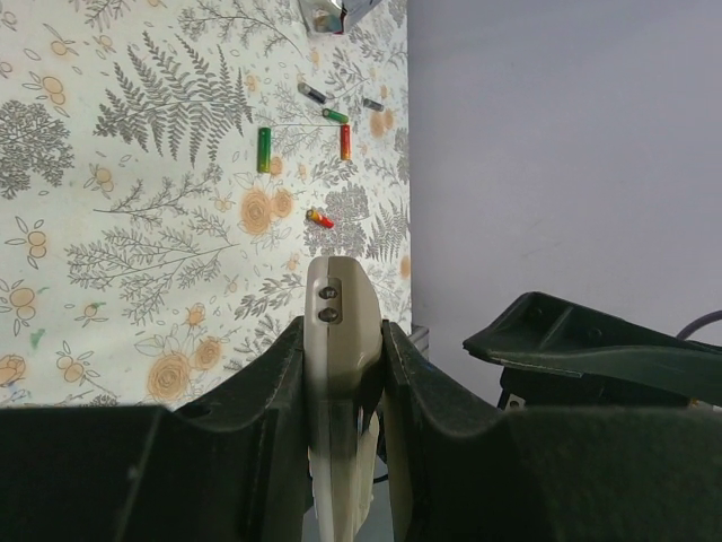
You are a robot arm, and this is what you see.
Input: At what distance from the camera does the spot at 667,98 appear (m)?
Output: About 0.584 m.
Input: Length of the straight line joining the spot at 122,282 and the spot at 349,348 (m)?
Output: About 0.266 m.
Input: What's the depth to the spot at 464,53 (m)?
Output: About 0.706 m.
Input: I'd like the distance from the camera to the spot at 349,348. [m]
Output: About 0.111 m.
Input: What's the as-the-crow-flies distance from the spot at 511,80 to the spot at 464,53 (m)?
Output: About 0.091 m.
